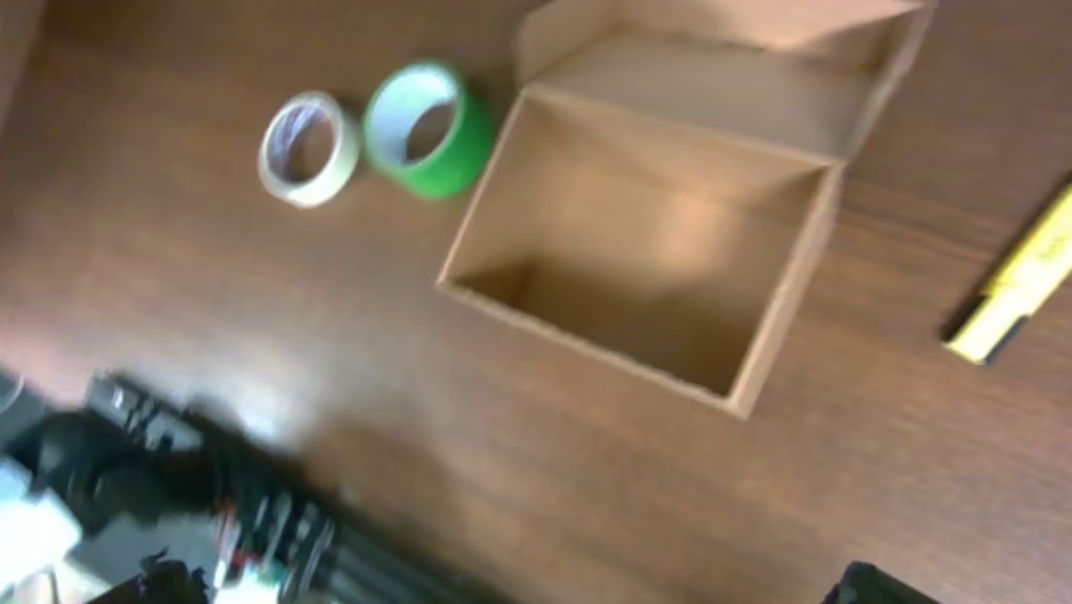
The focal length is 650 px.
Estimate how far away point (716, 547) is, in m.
0.413
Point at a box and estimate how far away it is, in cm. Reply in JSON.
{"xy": [650, 220], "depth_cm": 46.0}
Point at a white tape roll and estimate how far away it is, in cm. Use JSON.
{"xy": [313, 108], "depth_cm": 58.4}
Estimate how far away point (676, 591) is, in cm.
41.9
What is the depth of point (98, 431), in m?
0.453
